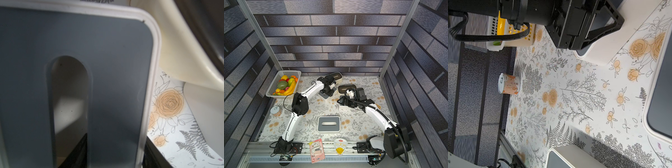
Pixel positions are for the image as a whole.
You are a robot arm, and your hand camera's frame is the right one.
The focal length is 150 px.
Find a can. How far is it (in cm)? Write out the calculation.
Pixel: (509, 84)
Opposite edges: (498, 82), (520, 85)
Size in pixels = sqrt((520 - 498)^2 + (85 - 82)^2) = 22 px
Actual size ≈ 8.7 cm
Distance from the camera = focal length * actual size / size in pixels = 150 * 8.7 / 22 = 59.3 cm
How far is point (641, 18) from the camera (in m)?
0.228
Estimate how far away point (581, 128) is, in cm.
32.7
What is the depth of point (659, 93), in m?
0.158
